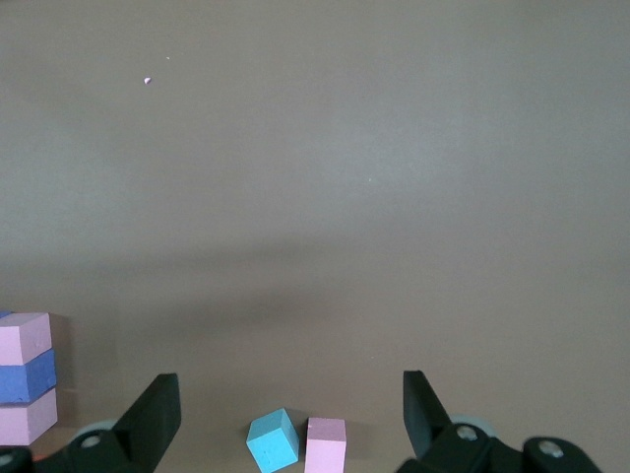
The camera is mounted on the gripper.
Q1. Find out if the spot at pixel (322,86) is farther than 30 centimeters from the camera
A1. Yep

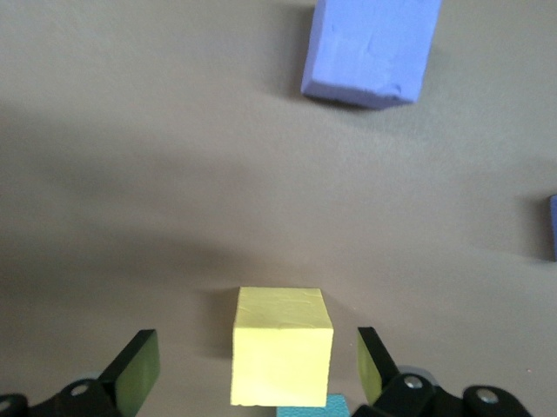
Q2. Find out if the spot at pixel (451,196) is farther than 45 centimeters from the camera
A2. Nope

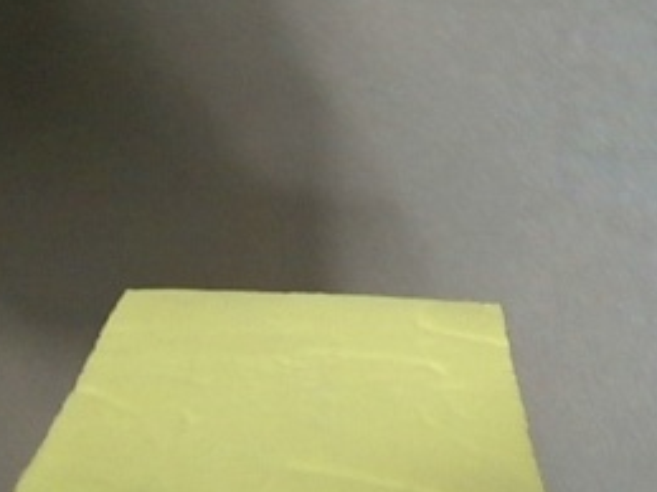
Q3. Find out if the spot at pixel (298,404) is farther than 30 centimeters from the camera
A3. Nope

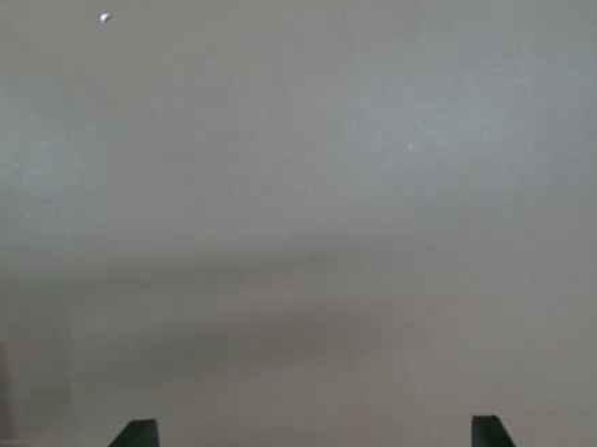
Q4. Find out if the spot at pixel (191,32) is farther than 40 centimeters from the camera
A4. Yep

